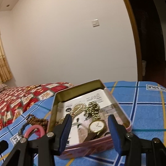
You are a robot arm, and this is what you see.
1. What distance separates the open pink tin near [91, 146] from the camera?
Approx. 12.1 cm
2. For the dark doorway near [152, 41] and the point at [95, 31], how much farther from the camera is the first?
Approx. 77.0 cm
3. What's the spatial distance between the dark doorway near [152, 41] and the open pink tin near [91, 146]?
Approx. 284.1 cm
